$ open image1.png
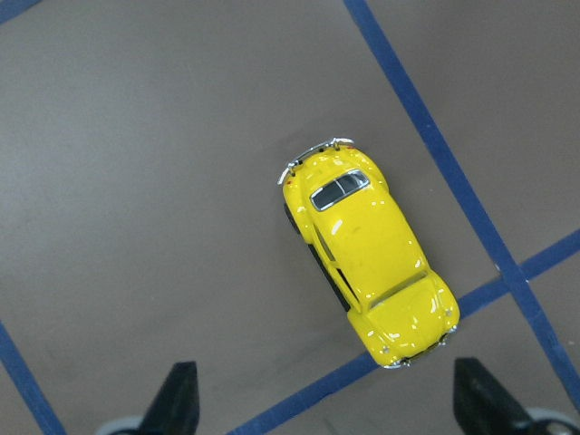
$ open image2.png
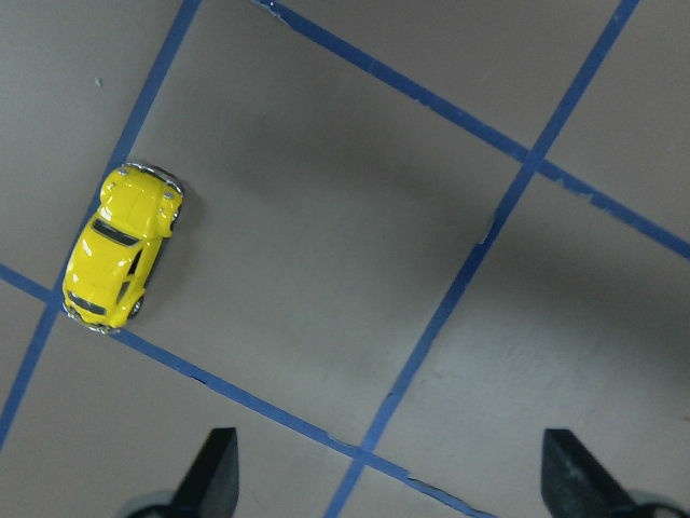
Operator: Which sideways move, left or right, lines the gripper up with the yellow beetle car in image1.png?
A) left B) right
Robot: B) right
